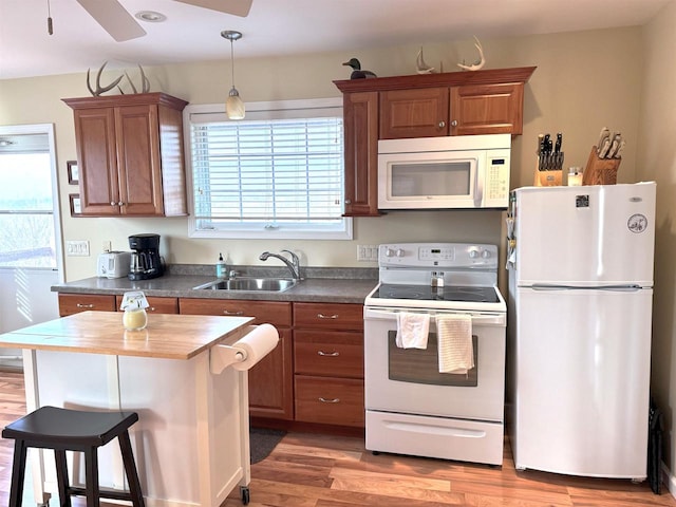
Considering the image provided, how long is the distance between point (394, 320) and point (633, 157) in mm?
1785

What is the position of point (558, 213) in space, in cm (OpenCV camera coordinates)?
(108, -19, 230)

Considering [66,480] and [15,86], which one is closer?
[66,480]

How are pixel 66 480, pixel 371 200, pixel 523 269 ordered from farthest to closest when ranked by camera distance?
pixel 371 200
pixel 523 269
pixel 66 480

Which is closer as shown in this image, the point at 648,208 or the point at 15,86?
the point at 648,208

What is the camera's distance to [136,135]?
10.5 ft

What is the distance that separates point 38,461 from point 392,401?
172 cm

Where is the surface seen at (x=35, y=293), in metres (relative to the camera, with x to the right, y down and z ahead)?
(-2.62, 0.34, 4.06)

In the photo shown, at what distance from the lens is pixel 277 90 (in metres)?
3.29

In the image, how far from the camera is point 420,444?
2.60 metres

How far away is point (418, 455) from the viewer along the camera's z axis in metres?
2.63

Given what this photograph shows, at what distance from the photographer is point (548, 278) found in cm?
234

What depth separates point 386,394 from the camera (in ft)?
8.58

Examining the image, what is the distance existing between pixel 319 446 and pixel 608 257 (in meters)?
1.89

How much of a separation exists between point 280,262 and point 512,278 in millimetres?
1608

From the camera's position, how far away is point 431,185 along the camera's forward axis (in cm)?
278

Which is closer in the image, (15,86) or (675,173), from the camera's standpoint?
(675,173)

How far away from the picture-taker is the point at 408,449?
262 cm

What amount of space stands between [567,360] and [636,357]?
312mm

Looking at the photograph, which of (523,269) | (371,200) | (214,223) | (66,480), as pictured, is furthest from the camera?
(214,223)

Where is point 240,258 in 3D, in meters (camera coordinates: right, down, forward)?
(-0.73, 0.04, 3.50)

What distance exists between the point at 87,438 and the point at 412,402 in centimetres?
160

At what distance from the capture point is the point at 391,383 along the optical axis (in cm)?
260
